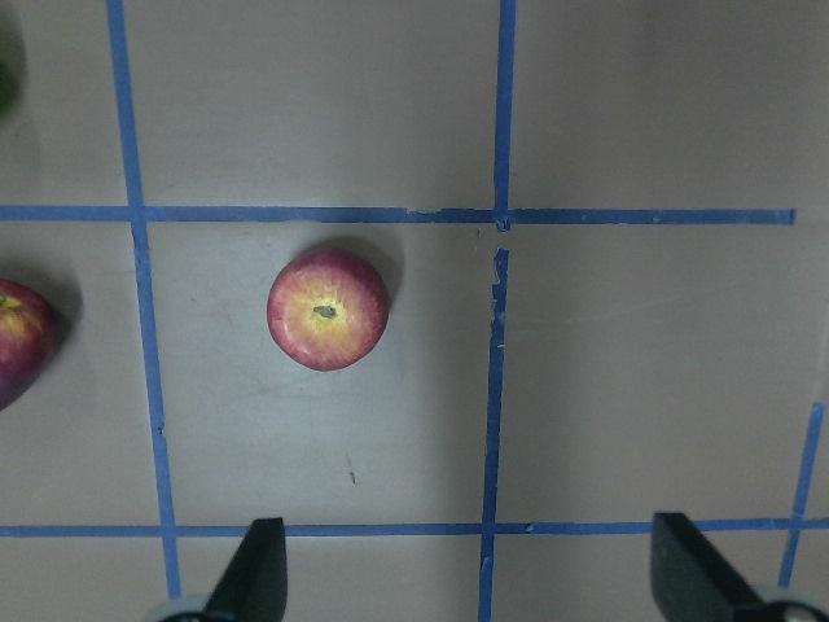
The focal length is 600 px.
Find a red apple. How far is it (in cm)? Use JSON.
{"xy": [329, 297], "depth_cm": 35.1}
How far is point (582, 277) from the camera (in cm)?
41.0
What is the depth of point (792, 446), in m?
0.449
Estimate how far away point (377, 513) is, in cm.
45.5
